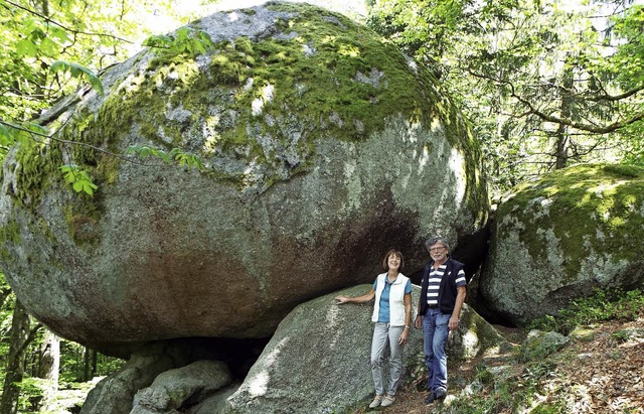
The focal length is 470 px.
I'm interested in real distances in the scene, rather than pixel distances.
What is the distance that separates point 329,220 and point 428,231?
1.71 meters

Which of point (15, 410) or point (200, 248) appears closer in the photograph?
point (200, 248)

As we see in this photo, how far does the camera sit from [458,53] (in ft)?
49.5

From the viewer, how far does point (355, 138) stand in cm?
664

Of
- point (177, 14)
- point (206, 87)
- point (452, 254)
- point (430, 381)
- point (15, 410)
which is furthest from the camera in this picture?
point (177, 14)

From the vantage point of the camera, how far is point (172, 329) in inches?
285

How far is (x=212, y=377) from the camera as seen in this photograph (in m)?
7.48

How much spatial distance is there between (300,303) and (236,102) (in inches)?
119

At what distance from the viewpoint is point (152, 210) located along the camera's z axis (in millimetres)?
6215

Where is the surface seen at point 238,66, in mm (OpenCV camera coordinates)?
(-1185, -1996, 6734)

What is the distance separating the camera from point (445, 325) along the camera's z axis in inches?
214

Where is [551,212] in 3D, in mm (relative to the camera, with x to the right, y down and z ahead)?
(3675, 80, 7543)

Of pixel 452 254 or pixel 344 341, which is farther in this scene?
pixel 452 254

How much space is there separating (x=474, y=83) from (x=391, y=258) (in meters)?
11.5

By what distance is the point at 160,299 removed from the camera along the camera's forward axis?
6.76 m

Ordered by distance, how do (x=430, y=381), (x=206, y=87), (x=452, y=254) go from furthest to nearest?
1. (x=452, y=254)
2. (x=206, y=87)
3. (x=430, y=381)

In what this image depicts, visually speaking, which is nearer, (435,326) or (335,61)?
(435,326)

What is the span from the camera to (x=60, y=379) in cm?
1513

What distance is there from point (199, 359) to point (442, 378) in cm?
459

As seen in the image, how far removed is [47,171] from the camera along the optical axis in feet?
21.9

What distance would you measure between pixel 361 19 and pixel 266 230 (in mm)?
15550

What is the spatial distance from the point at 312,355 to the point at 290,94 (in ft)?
11.7

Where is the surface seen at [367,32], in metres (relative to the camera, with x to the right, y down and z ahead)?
(0.79, -2.99, 8.09)
